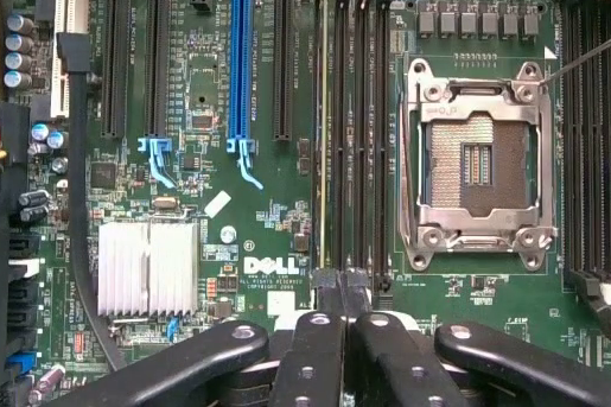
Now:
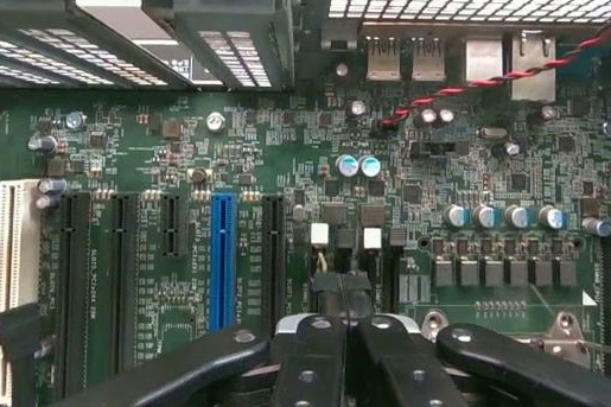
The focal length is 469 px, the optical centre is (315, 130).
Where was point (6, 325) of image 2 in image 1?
[64, 41]
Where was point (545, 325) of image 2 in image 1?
[512, 72]
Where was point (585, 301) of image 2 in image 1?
[547, 55]
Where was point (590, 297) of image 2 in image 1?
[551, 51]
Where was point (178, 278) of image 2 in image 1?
[204, 31]
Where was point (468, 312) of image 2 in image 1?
[447, 63]
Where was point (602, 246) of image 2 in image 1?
[560, 8]
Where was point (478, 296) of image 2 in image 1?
[456, 47]
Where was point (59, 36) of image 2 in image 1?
out of view
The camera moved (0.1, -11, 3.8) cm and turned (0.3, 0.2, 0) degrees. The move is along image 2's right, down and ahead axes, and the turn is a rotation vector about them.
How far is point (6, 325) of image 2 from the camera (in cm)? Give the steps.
Match in image 1: (64, 41)
Lens distortion: small
Corrected for the turn = (64, 41) rotated by (-0.3, -0.2, 0) degrees = (62, 43)
Parallax in y = 43 - 325 = -282 px
Pixels from centre = 43 - 130 = -87 px
Depth = (focal length * move down - pixels from centre * move ahead) / parallax = (469 * (-11) - (-87) * 3.8) / (-282) = (-5159 - (-330.6)) / (-282) = -4828.4 / (-282) = 17.1 cm
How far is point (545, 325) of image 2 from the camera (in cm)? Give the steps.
Match in image 1: (512, 72)
Lens distortion: small
Corrected for the turn = (512, 72) rotated by (-0.3, -0.2, 0) degrees = (510, 75)
Parallax in y = 75 - 325 = -250 px
Pixels from centre = 75 - 130 = -55 px
Depth = (focal length * move down - pixels from centre * move ahead) / parallax = (469 * (-11) - (-55) * 3.8) / (-250) = (-5159 - (-209)) / (-250) = -4950 / (-250) = 19.8 cm
